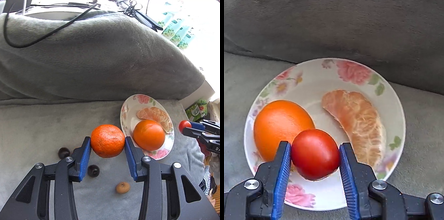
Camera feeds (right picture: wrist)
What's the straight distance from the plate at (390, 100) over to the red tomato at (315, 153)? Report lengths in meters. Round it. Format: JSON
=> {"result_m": 0.13}
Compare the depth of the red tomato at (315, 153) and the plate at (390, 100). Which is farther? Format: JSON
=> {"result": "plate"}
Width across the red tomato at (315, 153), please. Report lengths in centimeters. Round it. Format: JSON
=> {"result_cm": 3}
